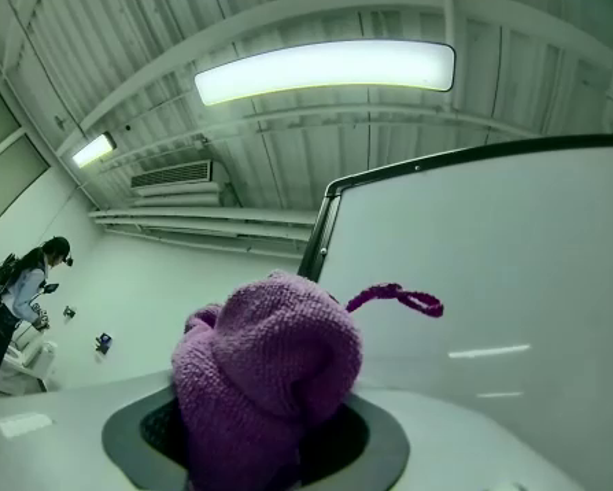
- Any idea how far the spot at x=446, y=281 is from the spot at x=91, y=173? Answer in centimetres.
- 415.9 centimetres
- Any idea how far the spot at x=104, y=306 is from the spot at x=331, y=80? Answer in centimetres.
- 301.3 centimetres
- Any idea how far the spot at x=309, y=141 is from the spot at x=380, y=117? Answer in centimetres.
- 48.8 centimetres
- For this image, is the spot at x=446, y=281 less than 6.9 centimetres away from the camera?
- no
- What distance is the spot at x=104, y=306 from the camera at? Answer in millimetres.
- 1663 millimetres
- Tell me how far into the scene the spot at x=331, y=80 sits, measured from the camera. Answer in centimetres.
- 77.7 centimetres
